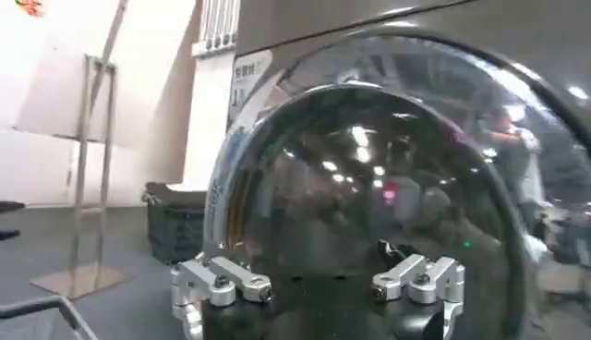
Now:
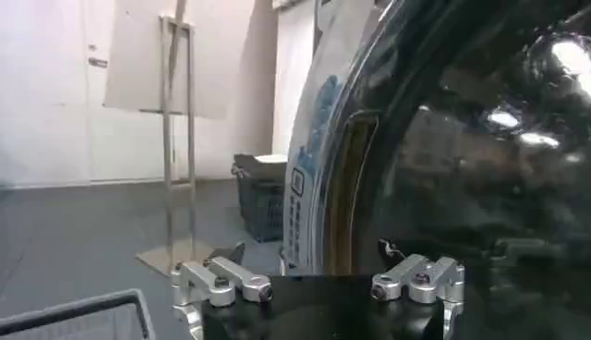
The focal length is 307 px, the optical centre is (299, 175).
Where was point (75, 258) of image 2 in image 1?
out of view
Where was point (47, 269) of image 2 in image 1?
out of view
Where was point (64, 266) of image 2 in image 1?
out of view
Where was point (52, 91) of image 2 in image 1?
out of view
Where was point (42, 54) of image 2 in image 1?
out of view
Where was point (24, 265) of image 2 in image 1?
out of view
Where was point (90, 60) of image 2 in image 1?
out of view
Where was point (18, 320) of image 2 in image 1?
out of view
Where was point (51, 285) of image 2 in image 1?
out of view
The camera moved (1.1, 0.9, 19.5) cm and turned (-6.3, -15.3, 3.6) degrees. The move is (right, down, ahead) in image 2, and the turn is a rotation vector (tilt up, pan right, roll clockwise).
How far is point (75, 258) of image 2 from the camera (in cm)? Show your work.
Same point in image 1: out of view, so can't triangulate
Estimated depth ≈ 134.0 cm
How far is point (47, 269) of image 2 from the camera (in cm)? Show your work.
Same point in image 1: out of view, so can't triangulate
Estimated depth ≈ 122.6 cm
